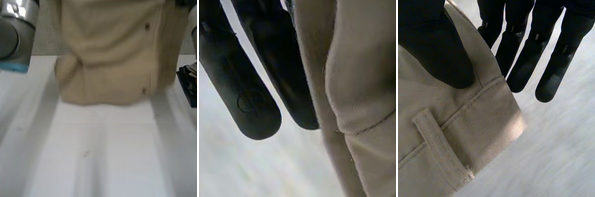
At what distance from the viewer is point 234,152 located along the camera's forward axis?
669mm

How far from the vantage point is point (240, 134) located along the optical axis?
696 millimetres

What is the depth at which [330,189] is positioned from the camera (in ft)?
1.879

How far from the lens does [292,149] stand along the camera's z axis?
0.646 m

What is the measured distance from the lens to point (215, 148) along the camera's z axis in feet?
2.257

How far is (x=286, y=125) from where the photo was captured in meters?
0.683

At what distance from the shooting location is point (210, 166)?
66.0cm

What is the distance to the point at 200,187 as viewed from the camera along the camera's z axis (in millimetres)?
635

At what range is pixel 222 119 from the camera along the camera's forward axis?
73.2 centimetres
